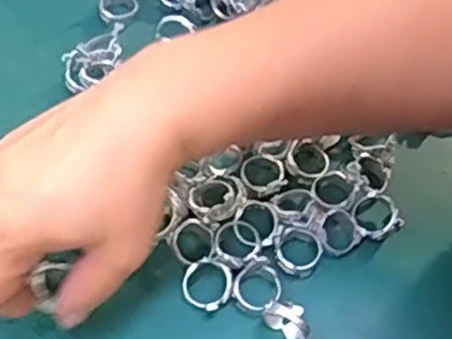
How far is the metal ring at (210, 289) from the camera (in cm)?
33.8
